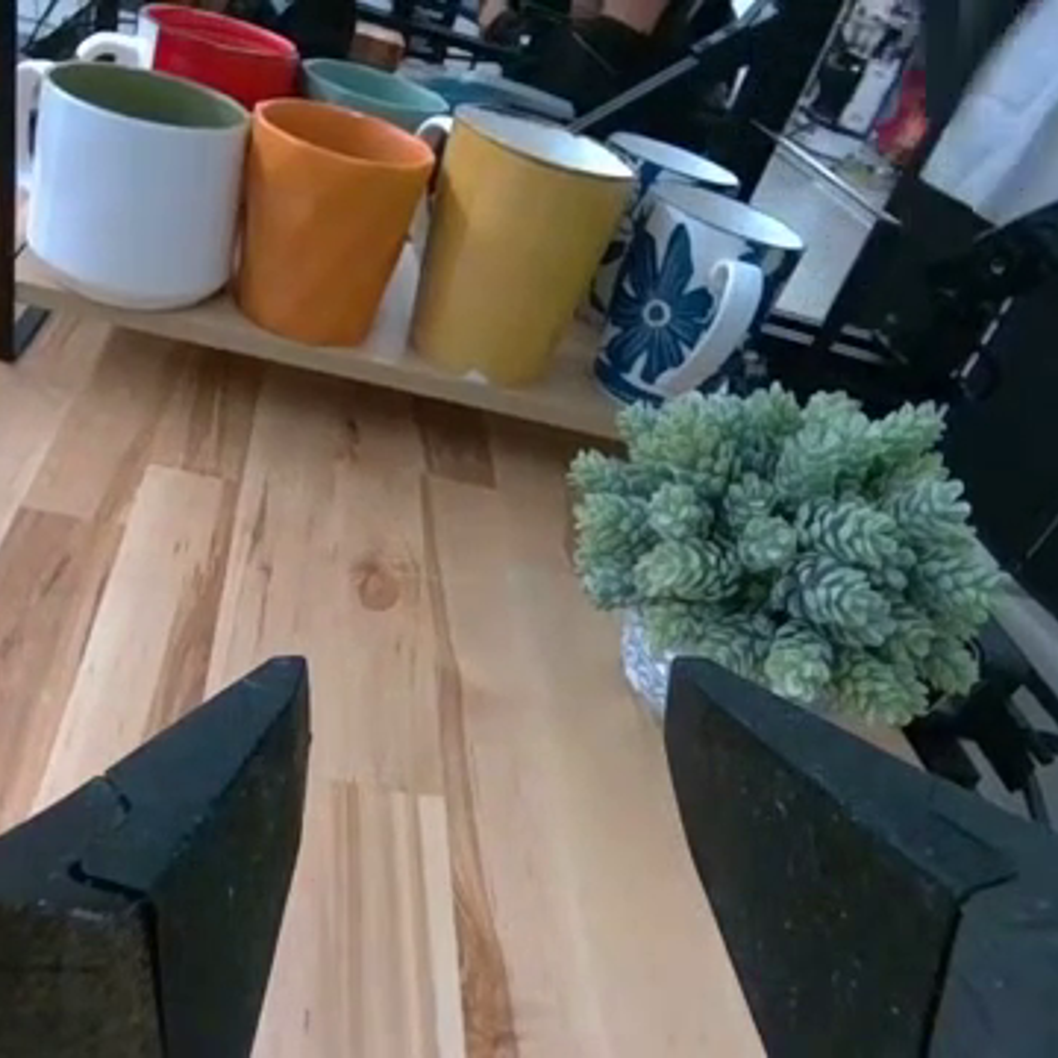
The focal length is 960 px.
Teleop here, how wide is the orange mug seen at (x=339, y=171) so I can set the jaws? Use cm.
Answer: 7.8 cm
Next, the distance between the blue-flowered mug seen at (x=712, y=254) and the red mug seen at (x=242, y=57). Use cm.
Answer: 27.0 cm
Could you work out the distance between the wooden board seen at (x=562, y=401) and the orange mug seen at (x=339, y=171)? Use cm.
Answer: 17.1 cm
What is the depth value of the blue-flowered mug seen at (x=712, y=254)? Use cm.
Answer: 46.2 cm
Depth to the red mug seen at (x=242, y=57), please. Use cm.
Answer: 50.8 cm
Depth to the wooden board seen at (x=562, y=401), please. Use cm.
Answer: 51.5 cm
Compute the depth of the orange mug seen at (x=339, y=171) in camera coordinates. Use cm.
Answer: 42.4 cm
